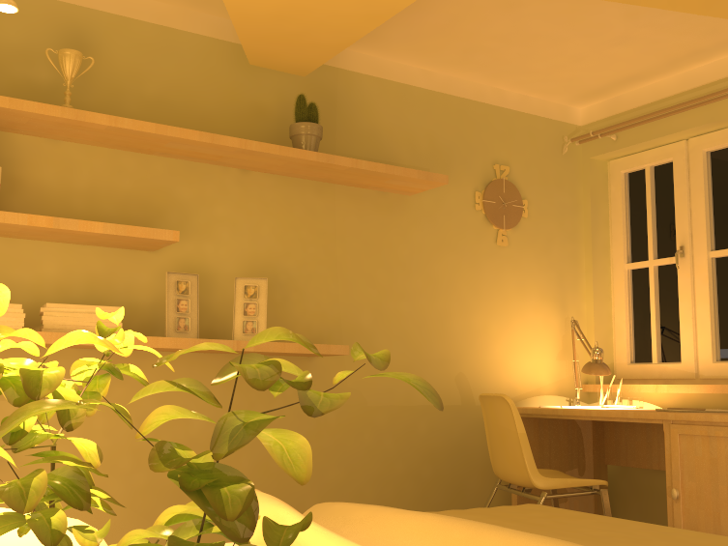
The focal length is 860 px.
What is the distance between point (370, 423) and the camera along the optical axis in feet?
12.9

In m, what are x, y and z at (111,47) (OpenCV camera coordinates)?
(-1.02, -0.91, 3.46)

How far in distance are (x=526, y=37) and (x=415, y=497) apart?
7.17 feet

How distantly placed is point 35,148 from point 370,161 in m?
1.37

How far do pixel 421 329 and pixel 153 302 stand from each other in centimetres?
133

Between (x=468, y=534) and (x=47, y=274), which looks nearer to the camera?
(x=468, y=534)

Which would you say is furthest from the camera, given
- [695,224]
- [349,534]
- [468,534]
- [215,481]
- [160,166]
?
[695,224]

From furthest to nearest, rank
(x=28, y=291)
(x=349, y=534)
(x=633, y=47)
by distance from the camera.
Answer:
(x=633, y=47) > (x=28, y=291) > (x=349, y=534)

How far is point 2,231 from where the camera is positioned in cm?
304

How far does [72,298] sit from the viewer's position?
3.27 m

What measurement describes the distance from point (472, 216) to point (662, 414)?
56.1 inches

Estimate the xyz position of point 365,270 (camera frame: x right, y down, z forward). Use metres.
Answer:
(0.01, -0.01, 4.00)

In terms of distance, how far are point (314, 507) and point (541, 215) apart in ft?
8.58

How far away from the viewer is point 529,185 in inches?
182

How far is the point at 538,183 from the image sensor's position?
15.3ft

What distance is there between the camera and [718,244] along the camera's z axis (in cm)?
426

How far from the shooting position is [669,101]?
4.40 meters

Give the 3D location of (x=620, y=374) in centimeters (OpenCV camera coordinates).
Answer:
(139, 55, 468)

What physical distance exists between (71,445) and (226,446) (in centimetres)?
281

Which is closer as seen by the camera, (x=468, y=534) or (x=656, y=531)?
(x=468, y=534)

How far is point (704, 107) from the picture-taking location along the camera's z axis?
13.8ft

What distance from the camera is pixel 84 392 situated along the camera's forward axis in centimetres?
113

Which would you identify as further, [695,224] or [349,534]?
[695,224]
